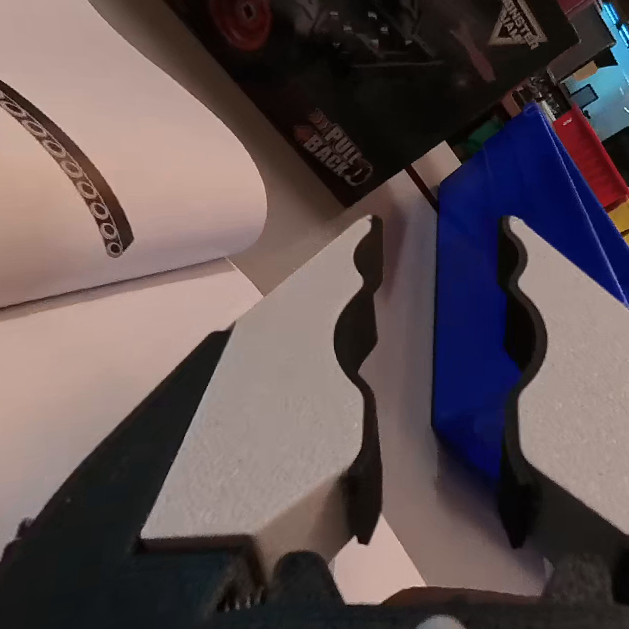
Q: How far off is the point at (107,573) from the point at (99,139)? In millimeters, please. Answer in JSON.
A: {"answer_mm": 103}
Q: Depth of the point at (418,329) from the viewer? In millimeters, please. Answer in JSON.
A: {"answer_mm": 284}
Q: the depth at the point at (68,46)? In millimeters, please. Answer in JSON.
A: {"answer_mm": 173}
Q: Compared to the point at (107,573), how much farther from the lens is the point at (122,311)? In millimeters, please. Answer in JSON.
A: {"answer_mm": 89}
Q: what is distance of the point at (482,300) to the camera
In millimeters, please. Answer in JSON.
A: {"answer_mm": 273}
Q: Need depth of the point at (99,139) from the camera. In millimeters, please. Answer in JSON.
A: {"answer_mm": 140}
Q: What's the range from the camera to the point at (468,152)? In millimeters, please. Answer in JSON.
A: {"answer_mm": 1186}
